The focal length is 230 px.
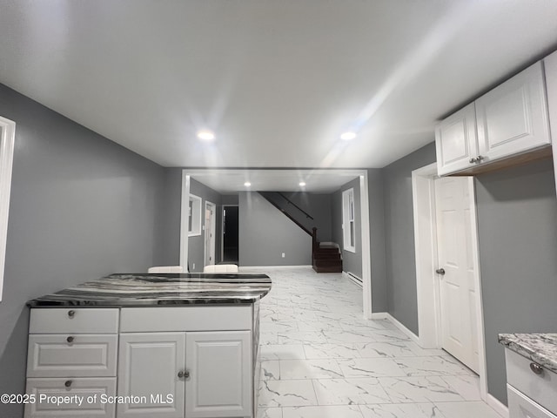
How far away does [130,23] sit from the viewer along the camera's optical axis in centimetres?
102

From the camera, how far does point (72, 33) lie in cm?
107

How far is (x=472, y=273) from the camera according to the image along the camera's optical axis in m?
2.33

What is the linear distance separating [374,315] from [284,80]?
358 centimetres

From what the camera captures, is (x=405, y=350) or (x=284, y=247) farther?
(x=284, y=247)

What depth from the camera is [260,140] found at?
2.51 meters

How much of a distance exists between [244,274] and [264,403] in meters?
1.11

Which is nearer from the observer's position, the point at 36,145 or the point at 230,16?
the point at 230,16

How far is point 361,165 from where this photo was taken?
3615 mm

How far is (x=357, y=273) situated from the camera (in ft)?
18.5

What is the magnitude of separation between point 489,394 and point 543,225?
4.86 feet

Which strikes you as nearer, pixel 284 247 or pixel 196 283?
pixel 196 283

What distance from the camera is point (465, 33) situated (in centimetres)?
108

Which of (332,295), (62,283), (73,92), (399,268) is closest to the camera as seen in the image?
(73,92)

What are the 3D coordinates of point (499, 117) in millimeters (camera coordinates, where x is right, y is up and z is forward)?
(1387, 570, 1437)

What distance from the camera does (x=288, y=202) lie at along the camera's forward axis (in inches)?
305

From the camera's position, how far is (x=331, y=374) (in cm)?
226

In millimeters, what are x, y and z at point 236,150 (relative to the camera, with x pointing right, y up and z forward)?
(-523, 728, 2844)

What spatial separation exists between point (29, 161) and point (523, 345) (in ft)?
10.2

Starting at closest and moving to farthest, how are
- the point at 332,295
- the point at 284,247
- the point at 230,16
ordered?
the point at 230,16 < the point at 332,295 < the point at 284,247

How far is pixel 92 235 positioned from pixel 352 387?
281 cm

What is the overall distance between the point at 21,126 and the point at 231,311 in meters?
1.93

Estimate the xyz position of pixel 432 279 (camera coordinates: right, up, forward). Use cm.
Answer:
(188, -86, 279)
